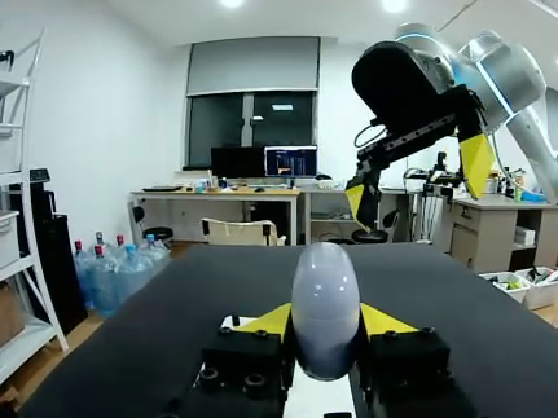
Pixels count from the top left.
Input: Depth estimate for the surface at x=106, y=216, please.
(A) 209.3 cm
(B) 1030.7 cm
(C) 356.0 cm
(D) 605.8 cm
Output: A
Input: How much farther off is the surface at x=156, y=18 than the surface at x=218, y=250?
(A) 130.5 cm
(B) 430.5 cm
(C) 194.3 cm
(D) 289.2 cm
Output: A
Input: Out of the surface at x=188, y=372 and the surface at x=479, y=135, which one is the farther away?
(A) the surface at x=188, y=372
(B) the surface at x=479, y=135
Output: A
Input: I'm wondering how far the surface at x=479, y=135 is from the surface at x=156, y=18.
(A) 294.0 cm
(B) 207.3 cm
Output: A
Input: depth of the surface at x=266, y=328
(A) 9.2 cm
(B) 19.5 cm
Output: A
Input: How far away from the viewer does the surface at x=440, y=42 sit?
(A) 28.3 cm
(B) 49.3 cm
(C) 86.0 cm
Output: A
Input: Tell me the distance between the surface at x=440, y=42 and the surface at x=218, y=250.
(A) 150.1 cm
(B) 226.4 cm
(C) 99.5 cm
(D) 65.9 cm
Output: D
